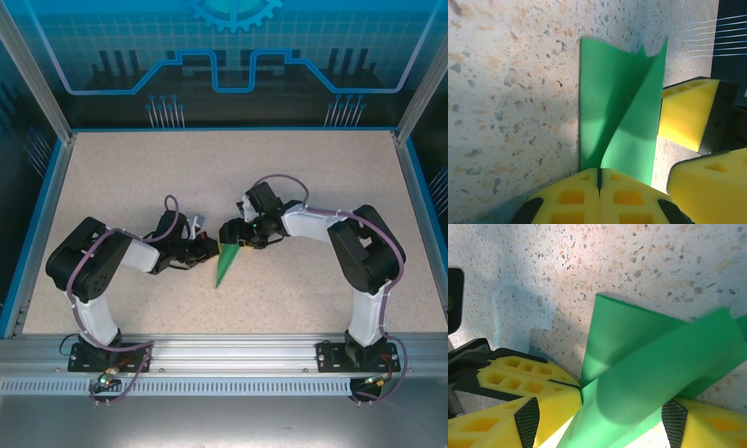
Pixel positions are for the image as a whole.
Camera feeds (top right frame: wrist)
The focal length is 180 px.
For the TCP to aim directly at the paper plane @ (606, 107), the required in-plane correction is 0.3 cm to the right and 3.1 cm up.
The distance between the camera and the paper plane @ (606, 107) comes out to 9.7 cm.
